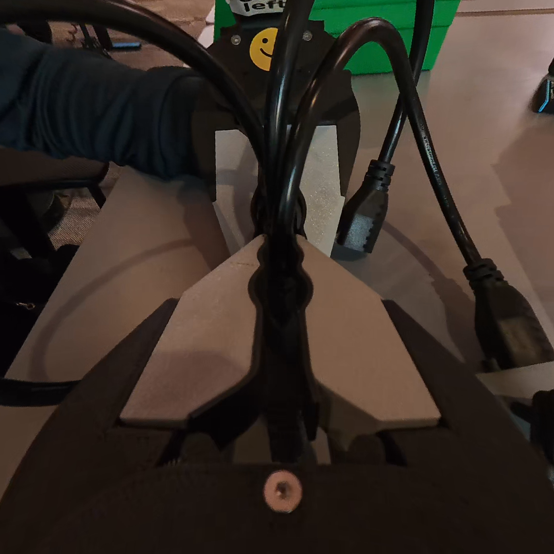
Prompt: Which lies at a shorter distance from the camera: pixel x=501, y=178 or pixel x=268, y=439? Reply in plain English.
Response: Pixel x=268, y=439 is nearer the lens.

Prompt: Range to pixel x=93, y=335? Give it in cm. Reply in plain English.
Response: It's 21.5 centimetres away.

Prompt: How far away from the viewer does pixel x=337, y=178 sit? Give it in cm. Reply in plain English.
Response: I'd say 17.8 centimetres.

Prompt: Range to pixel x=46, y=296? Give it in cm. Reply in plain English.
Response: About 40.6 centimetres from the camera.

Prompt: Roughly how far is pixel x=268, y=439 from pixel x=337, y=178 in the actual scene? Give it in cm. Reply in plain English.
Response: I get 14.5 centimetres.

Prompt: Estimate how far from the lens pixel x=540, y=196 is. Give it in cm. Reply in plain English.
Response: The camera is 26.8 centimetres from pixel x=540, y=196.

